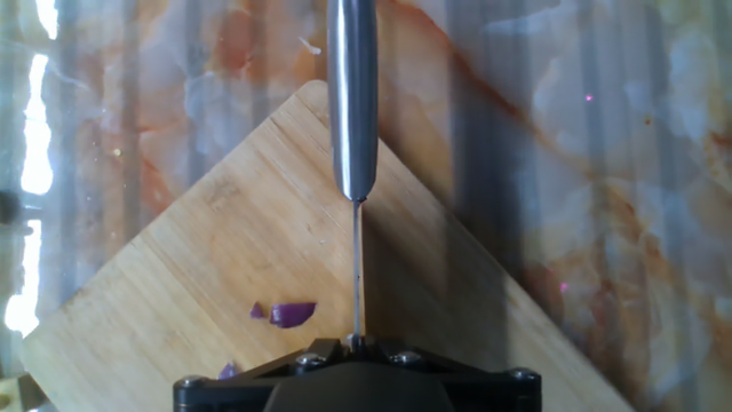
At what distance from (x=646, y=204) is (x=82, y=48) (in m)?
0.36

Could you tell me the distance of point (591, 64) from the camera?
1.026 feet

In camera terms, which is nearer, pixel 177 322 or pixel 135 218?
pixel 177 322

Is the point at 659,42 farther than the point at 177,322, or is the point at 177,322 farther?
the point at 659,42

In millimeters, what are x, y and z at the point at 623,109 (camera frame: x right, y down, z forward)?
(152, -55, 310)

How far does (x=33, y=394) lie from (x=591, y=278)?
1.089ft

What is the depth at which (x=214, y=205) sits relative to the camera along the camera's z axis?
297mm

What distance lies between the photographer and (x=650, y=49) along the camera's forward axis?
31.2 centimetres

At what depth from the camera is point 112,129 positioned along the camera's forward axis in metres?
0.32

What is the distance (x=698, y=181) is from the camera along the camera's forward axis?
30.5 cm

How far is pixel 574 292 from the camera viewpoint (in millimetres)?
302

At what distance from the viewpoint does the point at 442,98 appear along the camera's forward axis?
31.4 centimetres

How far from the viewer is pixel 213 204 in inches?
11.69

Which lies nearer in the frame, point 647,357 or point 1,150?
point 647,357

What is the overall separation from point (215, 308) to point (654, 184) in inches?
10.40

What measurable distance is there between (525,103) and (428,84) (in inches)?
2.35

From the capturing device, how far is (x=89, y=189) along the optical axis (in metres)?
0.32

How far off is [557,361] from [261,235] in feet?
0.58

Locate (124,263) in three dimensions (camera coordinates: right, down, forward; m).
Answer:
(-0.140, 0.035, 0.295)

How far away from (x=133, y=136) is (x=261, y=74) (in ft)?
0.29

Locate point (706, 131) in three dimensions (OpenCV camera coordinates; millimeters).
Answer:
(199, -42, 307)
